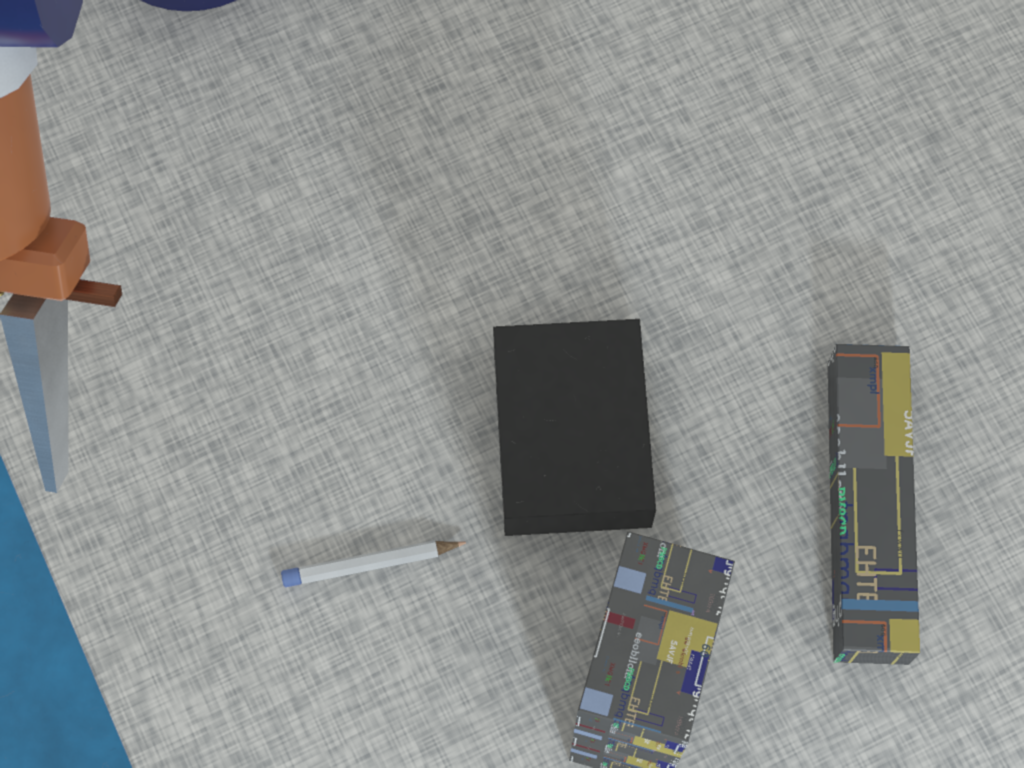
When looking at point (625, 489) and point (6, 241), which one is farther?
point (625, 489)

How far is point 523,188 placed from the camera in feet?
4.363

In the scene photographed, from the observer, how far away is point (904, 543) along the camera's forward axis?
1.210 m

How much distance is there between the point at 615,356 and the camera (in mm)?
1246

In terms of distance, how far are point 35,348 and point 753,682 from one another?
1.806 feet

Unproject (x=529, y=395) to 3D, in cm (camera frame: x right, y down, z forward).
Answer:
(1.1, 0.7, 123.7)

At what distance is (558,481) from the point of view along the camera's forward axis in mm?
1219

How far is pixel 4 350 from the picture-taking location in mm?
1292

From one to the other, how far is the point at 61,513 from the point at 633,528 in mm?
361

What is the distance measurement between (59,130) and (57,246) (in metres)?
0.550

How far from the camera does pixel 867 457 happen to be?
122.8 centimetres

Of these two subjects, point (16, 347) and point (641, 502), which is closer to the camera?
point (16, 347)

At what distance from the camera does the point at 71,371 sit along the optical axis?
4.223 feet

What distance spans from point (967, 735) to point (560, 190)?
43.8 cm

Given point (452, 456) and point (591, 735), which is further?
point (452, 456)

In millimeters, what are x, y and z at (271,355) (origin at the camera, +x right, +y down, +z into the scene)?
(-156, -19, 1291)

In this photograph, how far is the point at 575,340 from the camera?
1.249m
